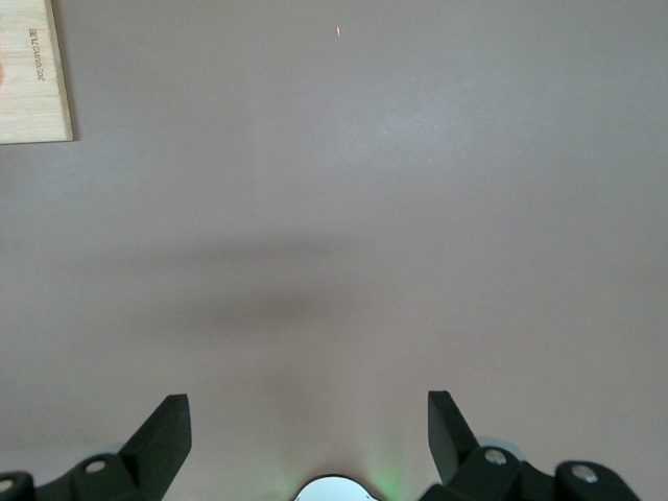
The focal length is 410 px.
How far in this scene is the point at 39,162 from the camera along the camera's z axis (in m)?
0.628

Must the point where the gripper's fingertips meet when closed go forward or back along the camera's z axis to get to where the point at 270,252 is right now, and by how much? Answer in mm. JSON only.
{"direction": "forward", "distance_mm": 483}

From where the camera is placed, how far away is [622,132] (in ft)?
1.970

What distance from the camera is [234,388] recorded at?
2.274 ft

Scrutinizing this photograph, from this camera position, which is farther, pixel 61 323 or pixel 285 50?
pixel 61 323

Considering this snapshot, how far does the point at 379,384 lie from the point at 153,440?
603 mm

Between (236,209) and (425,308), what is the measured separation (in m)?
0.342

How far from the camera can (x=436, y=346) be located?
67.0 cm

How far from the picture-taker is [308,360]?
0.680 m

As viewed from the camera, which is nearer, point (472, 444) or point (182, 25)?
point (472, 444)

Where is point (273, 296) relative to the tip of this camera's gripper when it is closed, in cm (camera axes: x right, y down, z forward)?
(-9.1, 1.3, 49.7)

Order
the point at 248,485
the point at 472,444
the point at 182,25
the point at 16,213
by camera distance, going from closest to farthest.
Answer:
1. the point at 472,444
2. the point at 182,25
3. the point at 16,213
4. the point at 248,485

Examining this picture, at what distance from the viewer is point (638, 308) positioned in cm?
64.9

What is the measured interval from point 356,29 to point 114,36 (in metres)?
0.358

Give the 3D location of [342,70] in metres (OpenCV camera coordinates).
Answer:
(0.009, -0.269, 0.595)

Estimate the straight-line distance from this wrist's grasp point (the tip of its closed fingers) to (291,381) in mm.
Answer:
552

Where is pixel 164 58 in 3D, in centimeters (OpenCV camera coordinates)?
(-25.7, -28.8, 59.7)

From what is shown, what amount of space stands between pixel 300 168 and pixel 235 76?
6.50 inches

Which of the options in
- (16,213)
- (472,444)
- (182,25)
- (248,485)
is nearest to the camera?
(472,444)

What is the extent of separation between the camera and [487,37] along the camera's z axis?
58.1cm

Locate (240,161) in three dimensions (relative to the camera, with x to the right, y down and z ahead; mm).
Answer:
(-148, -140, 622)

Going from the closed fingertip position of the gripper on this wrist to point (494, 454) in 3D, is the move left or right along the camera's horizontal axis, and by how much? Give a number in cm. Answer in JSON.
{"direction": "right", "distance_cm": 5.1}

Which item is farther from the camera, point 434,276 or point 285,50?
point 434,276

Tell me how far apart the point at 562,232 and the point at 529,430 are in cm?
34.7

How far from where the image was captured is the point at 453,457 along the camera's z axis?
0.381 ft

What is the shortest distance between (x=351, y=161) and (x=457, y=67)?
0.206m

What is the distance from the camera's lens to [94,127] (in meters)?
0.617
